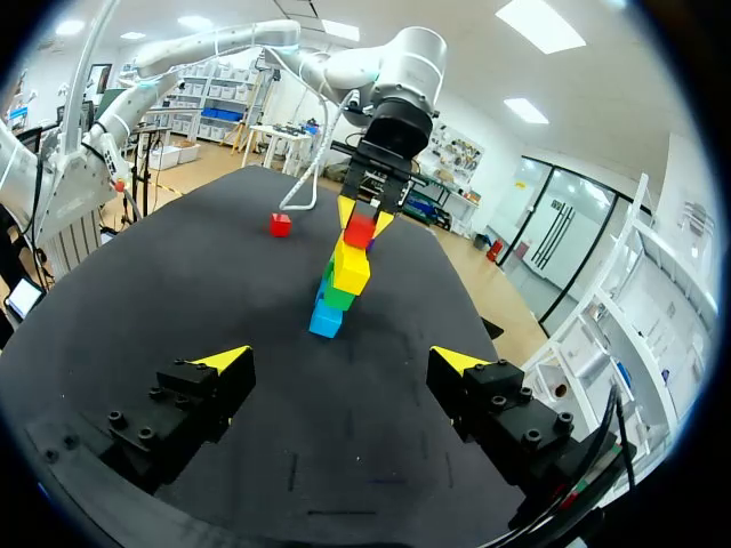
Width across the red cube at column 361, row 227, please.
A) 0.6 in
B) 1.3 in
B
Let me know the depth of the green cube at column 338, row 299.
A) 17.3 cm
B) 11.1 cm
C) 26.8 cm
C
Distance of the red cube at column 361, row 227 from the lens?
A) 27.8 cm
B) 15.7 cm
A
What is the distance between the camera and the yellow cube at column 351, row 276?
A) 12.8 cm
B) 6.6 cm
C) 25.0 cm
C
